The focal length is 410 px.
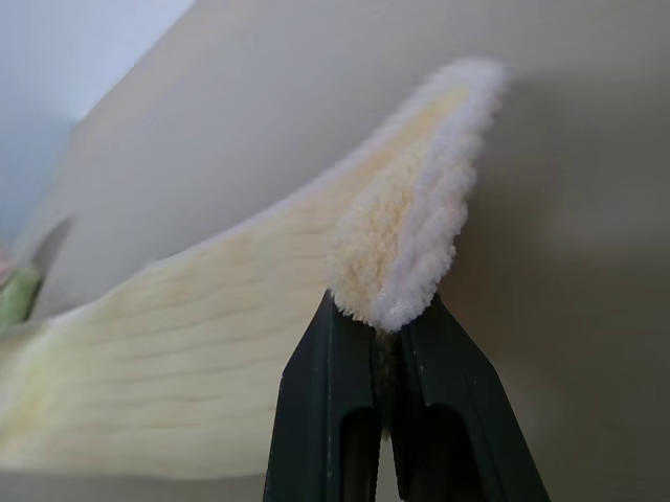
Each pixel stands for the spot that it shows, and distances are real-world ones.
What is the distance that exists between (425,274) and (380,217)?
0.013 meters

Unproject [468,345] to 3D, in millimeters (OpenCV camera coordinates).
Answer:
(22, 15, 66)

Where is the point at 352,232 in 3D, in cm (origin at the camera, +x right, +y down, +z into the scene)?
(0.4, -0.3, 7.4)

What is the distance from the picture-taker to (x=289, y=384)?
0.208ft

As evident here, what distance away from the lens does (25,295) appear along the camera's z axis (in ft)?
1.482

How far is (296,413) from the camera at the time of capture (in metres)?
0.060

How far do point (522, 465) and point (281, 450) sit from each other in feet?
0.108

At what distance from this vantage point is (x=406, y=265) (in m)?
0.071

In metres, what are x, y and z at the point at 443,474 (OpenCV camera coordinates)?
(0.018, 0.035, 0.064)

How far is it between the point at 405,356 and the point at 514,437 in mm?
19

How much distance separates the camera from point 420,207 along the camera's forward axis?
7.5cm

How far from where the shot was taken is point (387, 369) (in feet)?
0.222

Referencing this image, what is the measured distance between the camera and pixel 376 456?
63 millimetres

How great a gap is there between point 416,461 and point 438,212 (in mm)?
42

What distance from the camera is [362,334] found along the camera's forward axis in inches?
2.62

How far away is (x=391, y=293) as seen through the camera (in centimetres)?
6.9
